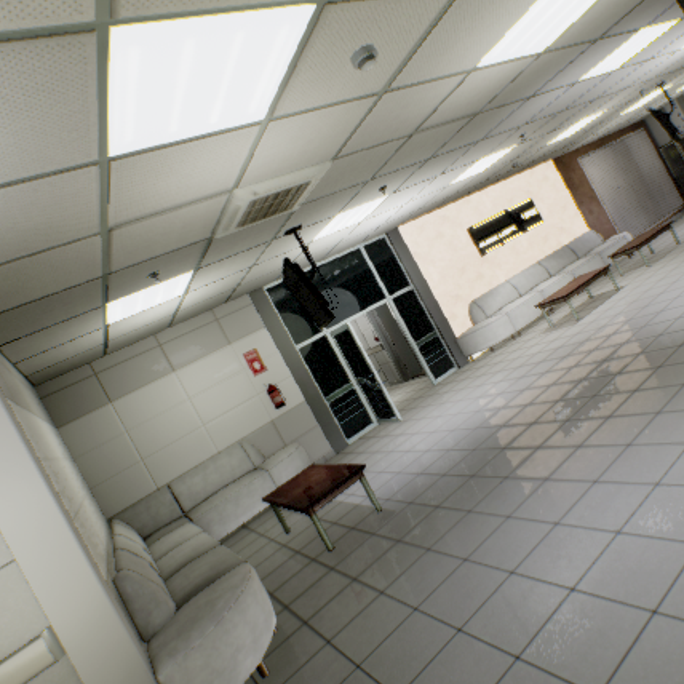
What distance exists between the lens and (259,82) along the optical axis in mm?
2764

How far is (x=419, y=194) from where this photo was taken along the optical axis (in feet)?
27.4

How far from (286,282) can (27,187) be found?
4249 mm

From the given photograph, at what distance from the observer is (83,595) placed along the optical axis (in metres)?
3.26

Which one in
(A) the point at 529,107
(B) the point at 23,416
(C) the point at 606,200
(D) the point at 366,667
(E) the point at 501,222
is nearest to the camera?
(D) the point at 366,667

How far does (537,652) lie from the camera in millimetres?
2579

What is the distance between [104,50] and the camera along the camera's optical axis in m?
2.05

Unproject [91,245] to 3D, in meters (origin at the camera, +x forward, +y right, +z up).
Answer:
(3.83, -1.79, 0.72)

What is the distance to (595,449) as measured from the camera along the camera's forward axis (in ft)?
13.7

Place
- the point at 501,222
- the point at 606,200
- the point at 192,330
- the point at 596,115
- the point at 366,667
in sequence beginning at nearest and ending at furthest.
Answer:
1. the point at 366,667
2. the point at 192,330
3. the point at 596,115
4. the point at 501,222
5. the point at 606,200

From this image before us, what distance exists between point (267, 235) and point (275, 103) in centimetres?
299

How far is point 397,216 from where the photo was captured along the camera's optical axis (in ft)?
30.9

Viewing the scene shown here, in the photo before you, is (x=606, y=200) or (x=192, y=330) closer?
(x=192, y=330)

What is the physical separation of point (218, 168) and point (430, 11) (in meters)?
1.72

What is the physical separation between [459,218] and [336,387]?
16.6 ft

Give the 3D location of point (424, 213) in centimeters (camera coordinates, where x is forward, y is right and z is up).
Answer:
(1082, 182, 282)

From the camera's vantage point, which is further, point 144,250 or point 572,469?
point 144,250

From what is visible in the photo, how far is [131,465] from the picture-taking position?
8.11 m

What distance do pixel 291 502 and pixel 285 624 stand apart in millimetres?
1401

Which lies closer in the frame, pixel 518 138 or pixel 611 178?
pixel 518 138

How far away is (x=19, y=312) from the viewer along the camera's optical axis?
4471mm

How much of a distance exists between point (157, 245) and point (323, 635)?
3364mm

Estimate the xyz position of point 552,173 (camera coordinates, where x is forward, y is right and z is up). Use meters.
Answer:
(13.23, 5.75, 4.61)
